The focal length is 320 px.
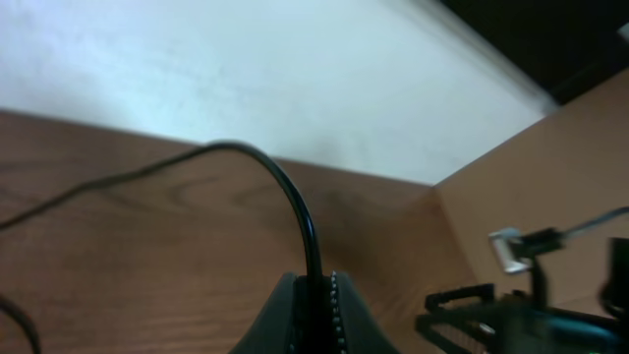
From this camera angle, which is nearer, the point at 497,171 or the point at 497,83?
the point at 497,83

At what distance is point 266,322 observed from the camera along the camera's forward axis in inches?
2.55

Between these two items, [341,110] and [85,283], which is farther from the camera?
[341,110]

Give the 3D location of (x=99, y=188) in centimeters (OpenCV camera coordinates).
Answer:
(-28.8, 1.5, 42.0)

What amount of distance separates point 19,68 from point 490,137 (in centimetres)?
94.1

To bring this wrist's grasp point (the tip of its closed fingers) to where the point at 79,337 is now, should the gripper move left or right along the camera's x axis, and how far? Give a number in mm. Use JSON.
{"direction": "left", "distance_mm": 248}

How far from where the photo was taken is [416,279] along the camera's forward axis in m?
0.722

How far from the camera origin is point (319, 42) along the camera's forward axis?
447 mm

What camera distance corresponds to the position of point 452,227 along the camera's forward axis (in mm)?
962

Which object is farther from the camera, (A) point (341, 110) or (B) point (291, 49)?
(A) point (341, 110)

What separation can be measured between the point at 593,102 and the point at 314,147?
0.671 metres

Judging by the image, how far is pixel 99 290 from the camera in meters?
0.362

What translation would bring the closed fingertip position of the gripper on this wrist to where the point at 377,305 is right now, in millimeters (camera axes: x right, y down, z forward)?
(118, 211, 515)

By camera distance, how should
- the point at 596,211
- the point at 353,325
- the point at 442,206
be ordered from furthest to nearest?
the point at 442,206 > the point at 596,211 > the point at 353,325

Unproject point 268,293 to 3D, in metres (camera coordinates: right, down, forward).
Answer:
(-0.073, 0.177, 0.487)

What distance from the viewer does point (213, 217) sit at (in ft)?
1.639

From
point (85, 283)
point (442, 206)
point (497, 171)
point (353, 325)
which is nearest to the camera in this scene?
point (353, 325)

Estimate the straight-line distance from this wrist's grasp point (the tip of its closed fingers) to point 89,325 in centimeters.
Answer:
36.8

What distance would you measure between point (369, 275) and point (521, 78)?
53.6 cm

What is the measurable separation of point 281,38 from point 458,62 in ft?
1.084

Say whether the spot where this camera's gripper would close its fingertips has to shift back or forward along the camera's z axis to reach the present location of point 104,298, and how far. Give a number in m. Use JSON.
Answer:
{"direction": "forward", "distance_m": 0.265}

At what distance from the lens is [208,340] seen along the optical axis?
40.2 cm

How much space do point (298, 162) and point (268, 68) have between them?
26.4 centimetres

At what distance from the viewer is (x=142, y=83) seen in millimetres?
422

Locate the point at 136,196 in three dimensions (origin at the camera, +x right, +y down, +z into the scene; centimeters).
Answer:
(-25.3, 2.6, 44.4)

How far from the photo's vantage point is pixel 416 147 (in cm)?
79.0

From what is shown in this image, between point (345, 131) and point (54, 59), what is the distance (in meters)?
0.460
